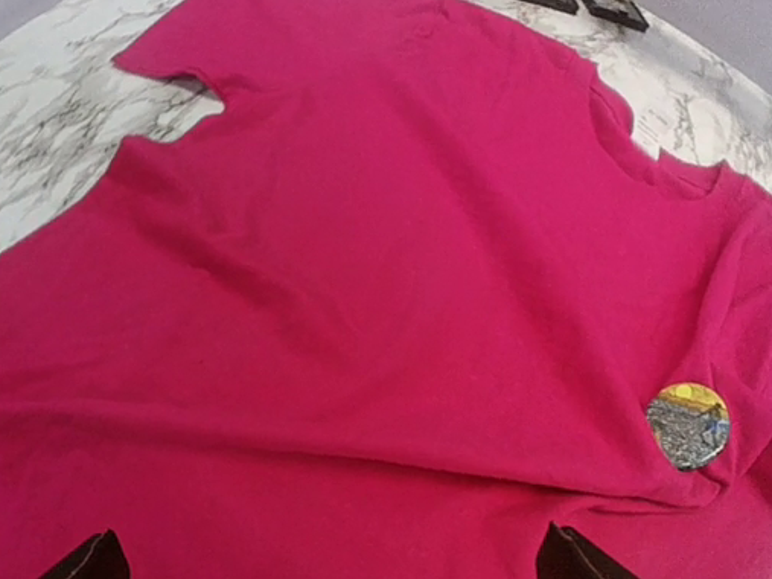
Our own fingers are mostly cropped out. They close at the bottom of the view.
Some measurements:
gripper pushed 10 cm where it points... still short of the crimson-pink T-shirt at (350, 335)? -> yep
